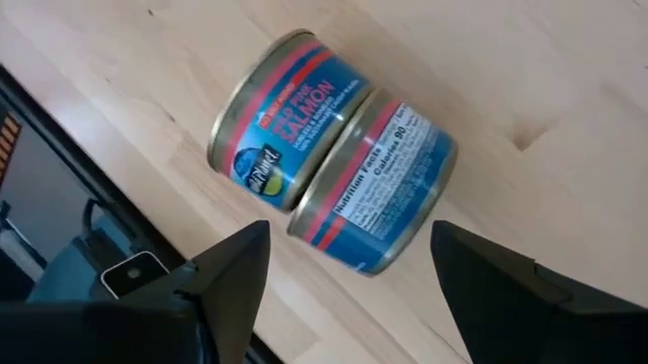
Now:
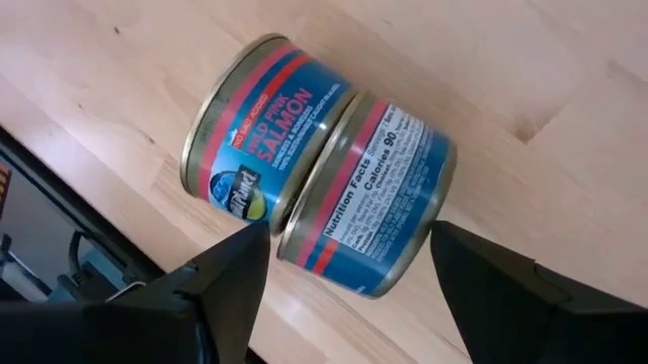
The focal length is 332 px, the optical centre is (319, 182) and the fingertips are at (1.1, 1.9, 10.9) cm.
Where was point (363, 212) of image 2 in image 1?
[371, 194]
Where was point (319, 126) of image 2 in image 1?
[336, 117]
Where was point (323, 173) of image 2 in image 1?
[337, 158]
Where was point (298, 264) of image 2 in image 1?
[305, 239]
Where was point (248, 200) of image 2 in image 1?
[267, 176]
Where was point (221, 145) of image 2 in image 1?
[249, 123]
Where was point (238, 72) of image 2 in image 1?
[269, 61]
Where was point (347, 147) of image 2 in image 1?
[361, 136]
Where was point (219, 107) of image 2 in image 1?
[250, 90]
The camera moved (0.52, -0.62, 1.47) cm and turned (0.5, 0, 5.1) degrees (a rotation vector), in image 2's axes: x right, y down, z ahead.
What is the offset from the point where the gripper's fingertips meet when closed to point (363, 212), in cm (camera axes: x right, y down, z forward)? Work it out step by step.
Same point in image 1: (371, 194)
Lens distortion: small
With the camera's turn undone = (371, 194) rotated by (-0.5, 0, -5.1) degrees = (372, 192)
Parallax in y = 192 - 212 = -20 px
Pixels from centre = 192 - 182 = 10 px
Depth = (focal length * move down - pixels from centre * move ahead) / parallax = (332 * (-0.62) - 10 * 1.47) / (-20) = (-205.84 - 14.7) / (-20) = -220.54 / (-20) = 11.0 cm
Right of the camera = (x - centre x) * depth / focal length = (363 - 319) * 11.0 / 332 = 1.5 cm
Down from the camera = (y - centre y) * depth / focal length = (212 - 182) * 11.0 / 332 = 1.0 cm
From the fingertips = (right, down, depth) - fingertips = (1.5, 1.0, 11.0) - (1.1, 1.9, 10.9) = (0.4, -0.9, 0.1) cm
Would the fingertips close on that exact spot? yes
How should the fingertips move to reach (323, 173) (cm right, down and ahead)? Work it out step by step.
Same point in image 1: (337, 158)
Lens distortion: small
With the camera's turn undone = (337, 158) rotated by (-0.5, 0, -5.1) degrees = (335, 159)
Parallax in y = 159 - 173 = -14 px
Pixels from centre = 159 - 182 = -23 px
Depth = (focal length * move down - pixels from centre * move ahead) / parallax = (332 * (-0.62) - (-23) * 1.47) / (-14) = (-205.84 - (-33.81)) / (-14) = -172.03 / (-14) = 12.3 cm
Right of the camera = (x - centre x) * depth / focal length = (323 - 319) * 12.3 / 332 = 0.1 cm
Down from the camera = (y - centre y) * depth / focal length = (173 - 182) * 12.3 / 332 = -0.3 cm
From the fingertips = (right, down, depth) - fingertips = (0.1, -0.3, 12.3) - (1.1, 1.9, 10.9) = (-1.0, -2.2, 1.4) cm
Would the fingertips close on that exact spot? no
